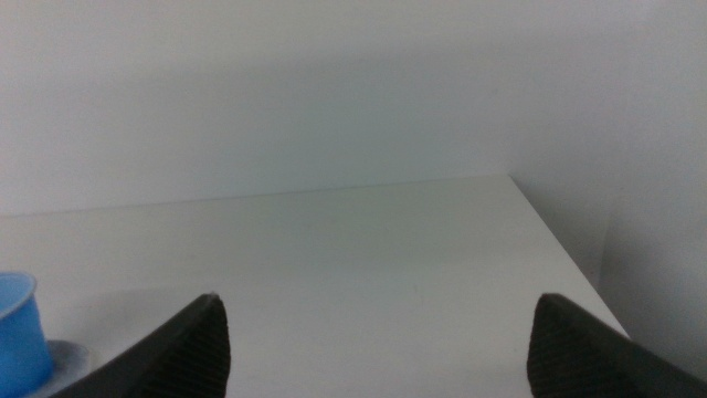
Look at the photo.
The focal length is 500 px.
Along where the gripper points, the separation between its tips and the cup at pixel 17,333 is 18.5 cm.
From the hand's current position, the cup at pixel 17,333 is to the left.
